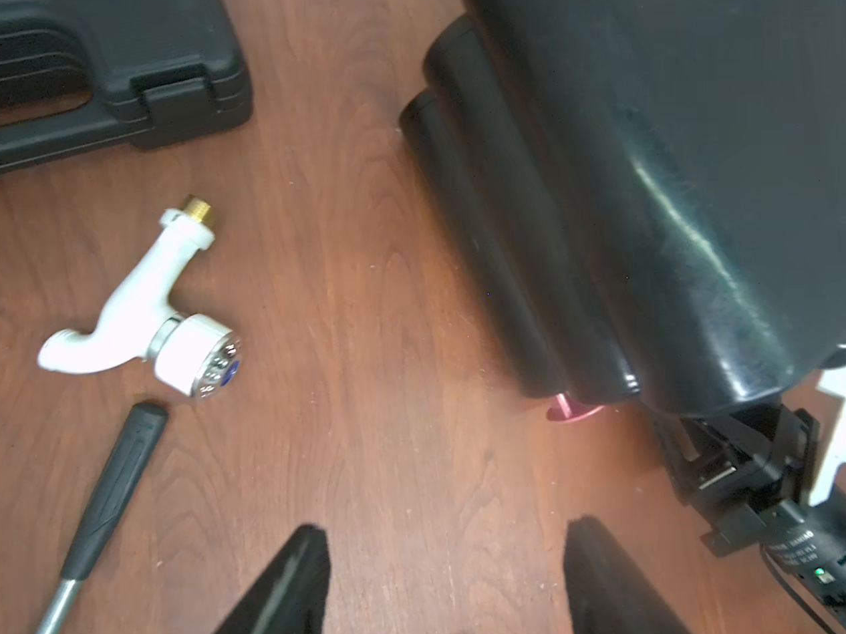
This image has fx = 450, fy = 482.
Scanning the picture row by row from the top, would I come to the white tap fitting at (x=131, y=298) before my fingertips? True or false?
true
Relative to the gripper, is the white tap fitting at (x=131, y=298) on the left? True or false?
true
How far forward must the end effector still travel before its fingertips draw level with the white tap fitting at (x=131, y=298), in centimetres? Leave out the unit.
14.4
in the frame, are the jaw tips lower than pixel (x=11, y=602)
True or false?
false
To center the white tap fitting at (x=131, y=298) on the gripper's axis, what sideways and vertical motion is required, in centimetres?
left by 16.8, then down by 2.7
